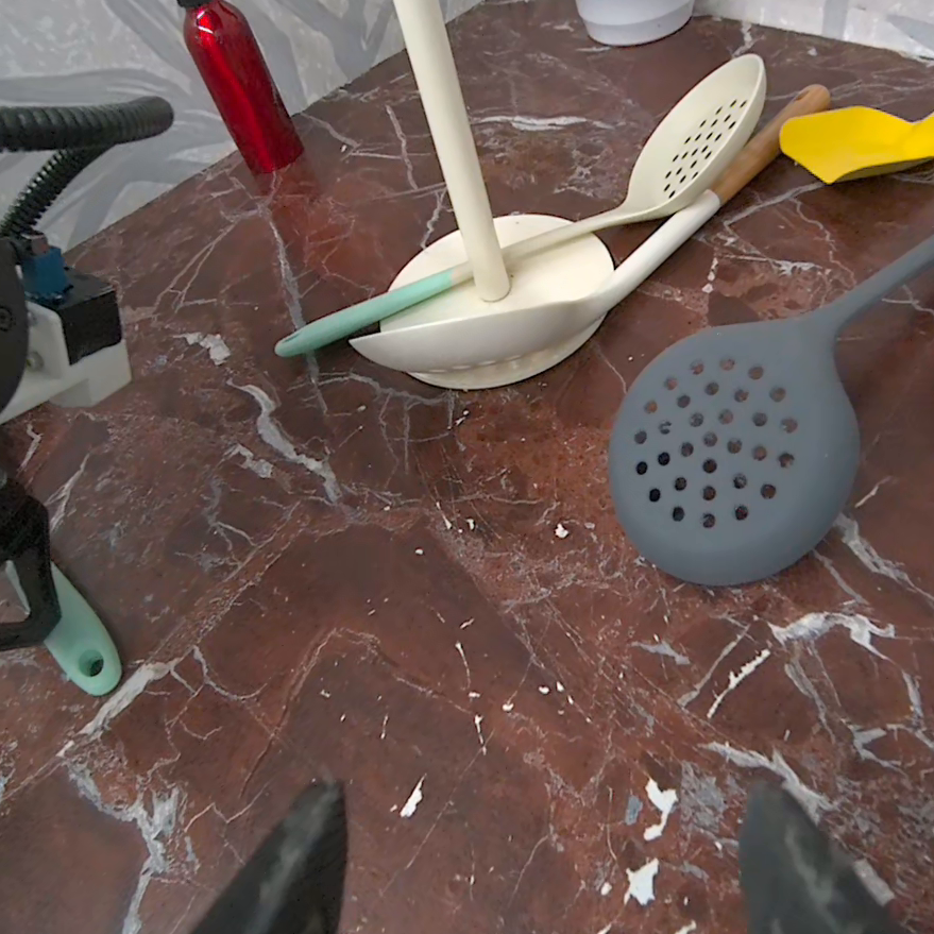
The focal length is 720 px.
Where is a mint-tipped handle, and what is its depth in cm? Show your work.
Location: (393, 298)
Opposite edges: (276, 351), (460, 277)
Size in the image = sqrt((460 - 276)**2 + (351 - 277)**2) = 198 px
True size ~ 11.3 cm
Distance = focal length * true size / size in the image = 720 * 11.3 / 198 = 41.1 cm
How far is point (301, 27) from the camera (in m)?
0.697
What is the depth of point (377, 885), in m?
0.241
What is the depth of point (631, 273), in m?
0.387
